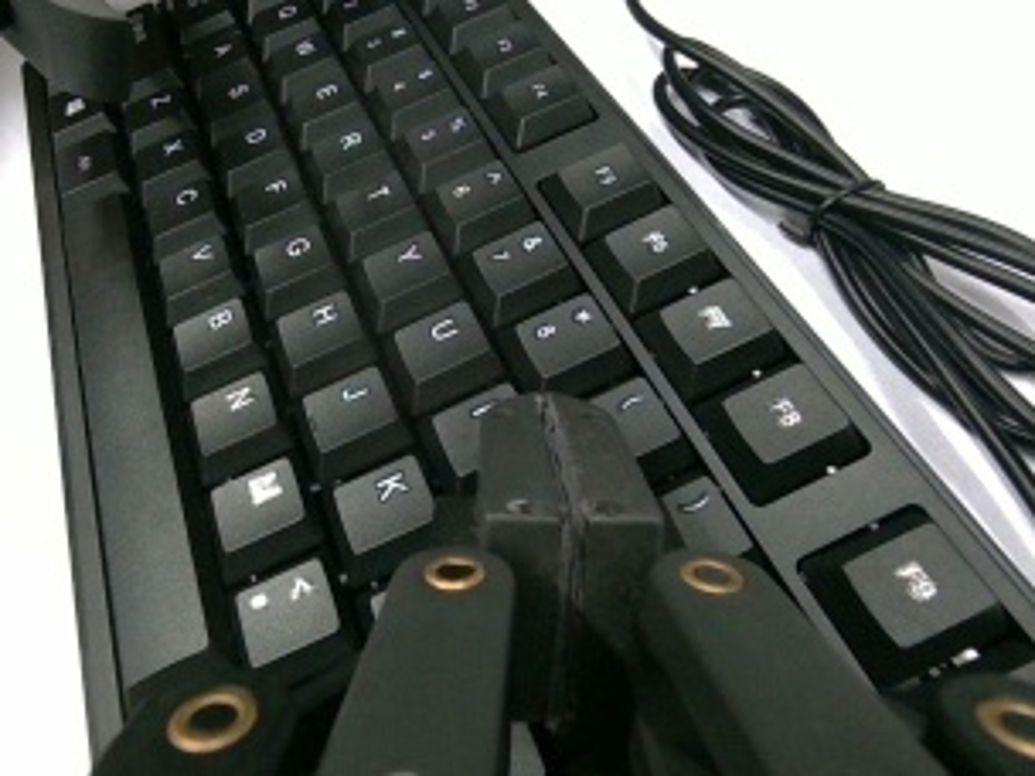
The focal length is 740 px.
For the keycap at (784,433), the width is 17 mm.
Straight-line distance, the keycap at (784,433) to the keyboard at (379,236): 82 mm.
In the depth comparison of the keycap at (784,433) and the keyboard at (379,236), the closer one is the keycap.
